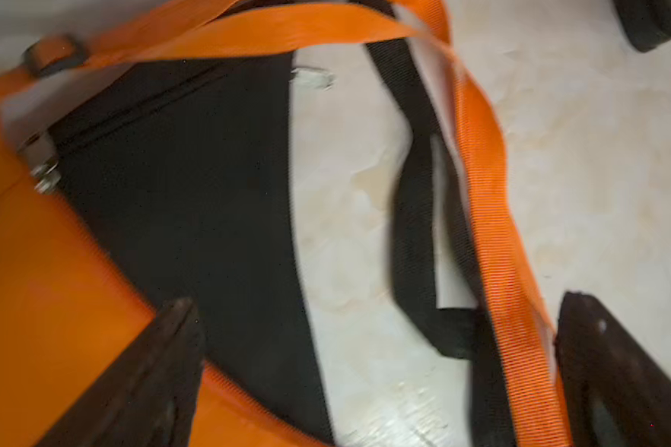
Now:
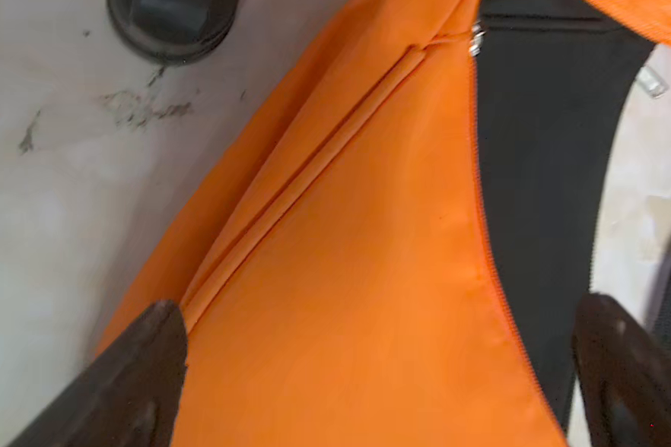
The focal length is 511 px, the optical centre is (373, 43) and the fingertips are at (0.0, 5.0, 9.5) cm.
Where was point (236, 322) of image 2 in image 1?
out of view
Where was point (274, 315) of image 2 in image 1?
out of view
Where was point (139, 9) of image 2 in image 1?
out of view
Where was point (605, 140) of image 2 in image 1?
[279, 161]
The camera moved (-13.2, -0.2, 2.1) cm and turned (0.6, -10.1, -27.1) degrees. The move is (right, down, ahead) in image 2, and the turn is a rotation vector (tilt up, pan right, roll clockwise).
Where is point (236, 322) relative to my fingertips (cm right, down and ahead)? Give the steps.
In image 1: out of view, so can't triangulate
Estimated depth ≈ 14.3 cm
Right of the camera ≈ -3.9 cm
Down from the camera ≈ 7.3 cm
Offset = (right, down, depth) - fingertips = (-3.9, 7.3, 14.3) - (0.0, 5.0, 9.5) = (-3.9, 2.3, 4.8) cm
Between the fingers? no
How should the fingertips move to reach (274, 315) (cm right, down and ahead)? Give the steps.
In image 1: out of view, so can't triangulate
Estimated depth ≈ 14.8 cm
Right of the camera ≈ -2.9 cm
Down from the camera ≈ 7.4 cm
Offset = (right, down, depth) - fingertips = (-2.9, 7.4, 14.8) - (0.0, 5.0, 9.5) = (-2.9, 2.4, 5.3) cm
Between the fingers? no
